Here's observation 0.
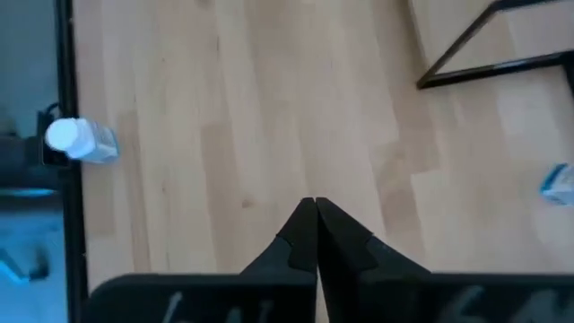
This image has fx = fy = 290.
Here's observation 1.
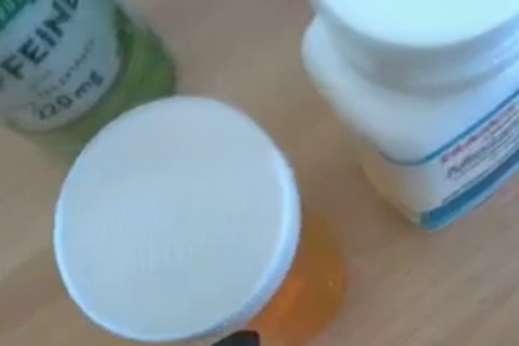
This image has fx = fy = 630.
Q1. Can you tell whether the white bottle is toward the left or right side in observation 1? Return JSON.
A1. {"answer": "right"}

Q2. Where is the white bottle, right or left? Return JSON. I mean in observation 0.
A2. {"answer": "left"}

